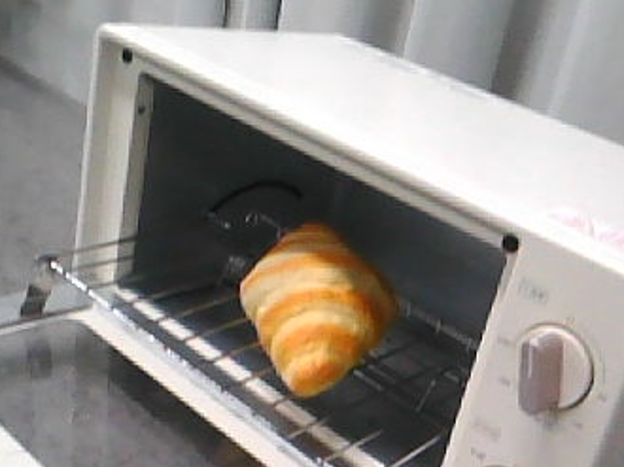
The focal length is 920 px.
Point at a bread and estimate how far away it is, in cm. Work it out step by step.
Position in the image: (316, 303)
Edge pixels: (267, 352), (359, 260)
Size in pixels = sqrt((359 - 267)**2 + (352 - 260)**2) = 130 px
Actual size ~ 7.1 cm
Depth = focal length * actual size / size in pixels = 920 * 7.1 / 130 = 50.2 cm
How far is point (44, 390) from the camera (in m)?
0.52
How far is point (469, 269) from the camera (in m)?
0.64
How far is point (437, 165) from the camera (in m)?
0.42
